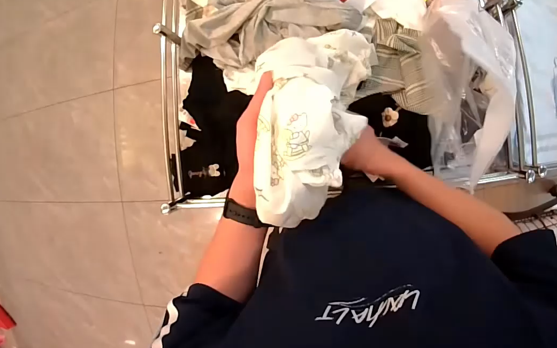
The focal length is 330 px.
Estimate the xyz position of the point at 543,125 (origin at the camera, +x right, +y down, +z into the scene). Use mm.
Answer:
(646, -103, 607)

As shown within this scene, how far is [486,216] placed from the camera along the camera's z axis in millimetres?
383

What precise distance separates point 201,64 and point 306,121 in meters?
0.507

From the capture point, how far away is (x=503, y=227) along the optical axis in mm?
367

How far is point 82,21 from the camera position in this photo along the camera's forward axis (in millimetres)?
1658

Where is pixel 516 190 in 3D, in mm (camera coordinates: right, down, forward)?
(1154, 110, 1298)

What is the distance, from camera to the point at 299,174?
321mm

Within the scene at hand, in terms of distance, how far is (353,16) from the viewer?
0.548m

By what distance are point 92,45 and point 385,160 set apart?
6.139 ft

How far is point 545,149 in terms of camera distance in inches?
24.00

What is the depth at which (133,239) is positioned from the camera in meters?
1.626

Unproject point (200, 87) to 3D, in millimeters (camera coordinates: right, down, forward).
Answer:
(-182, -196, 729)

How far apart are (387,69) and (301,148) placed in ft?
1.267

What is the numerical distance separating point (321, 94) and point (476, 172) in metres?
0.349

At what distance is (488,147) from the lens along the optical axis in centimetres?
44.5

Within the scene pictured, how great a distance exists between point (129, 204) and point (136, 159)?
0.242 metres

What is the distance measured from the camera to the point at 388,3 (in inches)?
23.01
